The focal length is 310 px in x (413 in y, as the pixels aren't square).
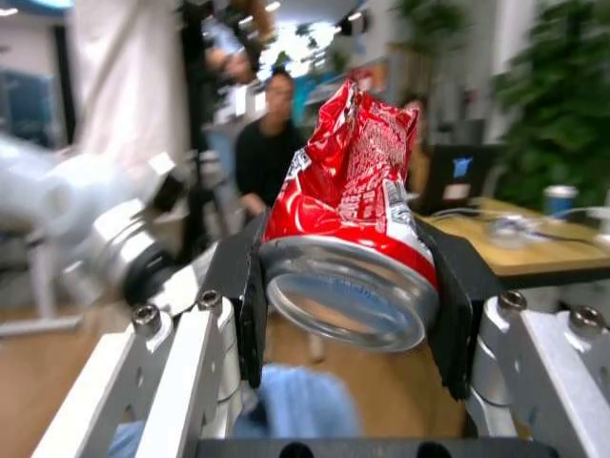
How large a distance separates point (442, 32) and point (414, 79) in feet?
1.194

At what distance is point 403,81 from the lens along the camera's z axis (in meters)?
2.628

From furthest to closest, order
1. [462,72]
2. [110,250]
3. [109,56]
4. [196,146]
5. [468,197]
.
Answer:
[462,72] → [468,197] → [196,146] → [109,56] → [110,250]

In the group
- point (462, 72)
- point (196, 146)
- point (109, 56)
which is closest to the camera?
point (109, 56)

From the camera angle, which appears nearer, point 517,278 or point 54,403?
point 517,278

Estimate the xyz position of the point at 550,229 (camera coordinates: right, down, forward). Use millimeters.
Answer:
(1099, -13, 1335)

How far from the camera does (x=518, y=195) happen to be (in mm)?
2191

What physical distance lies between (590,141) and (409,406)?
1688 millimetres

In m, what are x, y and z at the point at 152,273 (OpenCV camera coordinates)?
(-0.152, 0.031, 0.315)

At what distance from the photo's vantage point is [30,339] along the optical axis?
6.667ft

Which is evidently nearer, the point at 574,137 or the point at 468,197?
the point at 468,197

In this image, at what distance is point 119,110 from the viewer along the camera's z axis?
79.6 centimetres

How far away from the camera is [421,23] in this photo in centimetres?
256.4

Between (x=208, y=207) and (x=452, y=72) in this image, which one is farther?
(x=452, y=72)

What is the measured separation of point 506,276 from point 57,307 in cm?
286.0

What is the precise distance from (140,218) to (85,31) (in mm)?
671

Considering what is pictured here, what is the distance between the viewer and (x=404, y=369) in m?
1.876

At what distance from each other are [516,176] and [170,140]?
92.93 inches

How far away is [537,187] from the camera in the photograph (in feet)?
6.834

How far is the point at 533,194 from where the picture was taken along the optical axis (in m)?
2.109

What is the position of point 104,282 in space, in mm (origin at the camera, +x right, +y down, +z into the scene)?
(-205, 39, 322)

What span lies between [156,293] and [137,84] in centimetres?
65.3

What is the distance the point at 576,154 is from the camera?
1.937 metres
